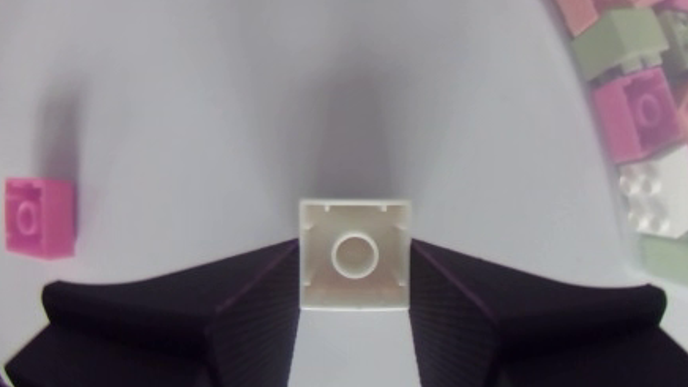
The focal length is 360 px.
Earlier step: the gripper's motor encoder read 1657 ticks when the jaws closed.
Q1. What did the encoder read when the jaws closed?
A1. 1657 ticks

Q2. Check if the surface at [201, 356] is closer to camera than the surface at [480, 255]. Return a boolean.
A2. true

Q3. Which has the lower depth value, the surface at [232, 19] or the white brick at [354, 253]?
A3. white brick at [354, 253]

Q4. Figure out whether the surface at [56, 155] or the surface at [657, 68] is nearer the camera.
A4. surface at [657, 68]

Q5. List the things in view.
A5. toy bricks, black gripper fingers, white surface

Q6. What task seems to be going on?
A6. picking up or placing toy bricks

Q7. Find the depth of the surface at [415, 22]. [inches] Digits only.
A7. 5.0

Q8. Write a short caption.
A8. A black gripper holds a pale toy brick above a white surface, with more bricks nearby.

